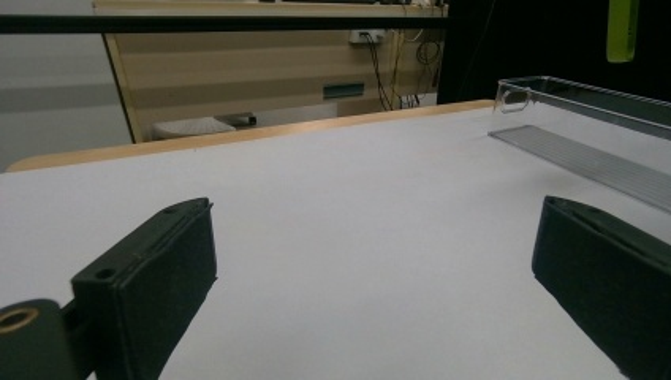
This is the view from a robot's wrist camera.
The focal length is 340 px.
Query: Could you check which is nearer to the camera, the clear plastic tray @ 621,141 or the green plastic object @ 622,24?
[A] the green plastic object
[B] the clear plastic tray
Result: A
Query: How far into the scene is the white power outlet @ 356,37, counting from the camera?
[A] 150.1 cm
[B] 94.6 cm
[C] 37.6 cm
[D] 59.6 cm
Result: A
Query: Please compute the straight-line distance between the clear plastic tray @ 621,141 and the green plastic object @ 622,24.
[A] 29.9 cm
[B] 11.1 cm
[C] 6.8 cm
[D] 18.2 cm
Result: B
